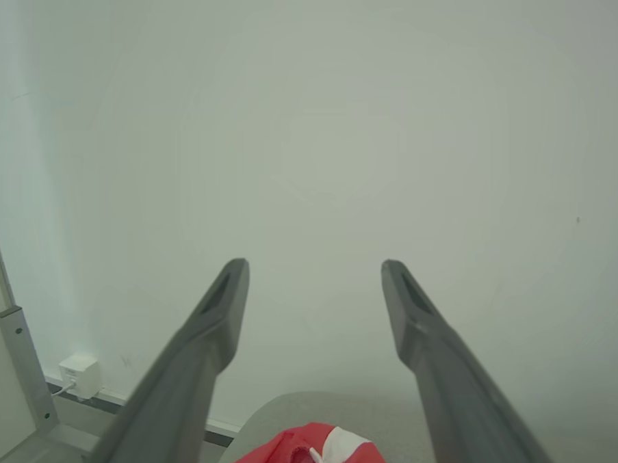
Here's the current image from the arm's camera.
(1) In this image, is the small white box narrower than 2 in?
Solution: No.
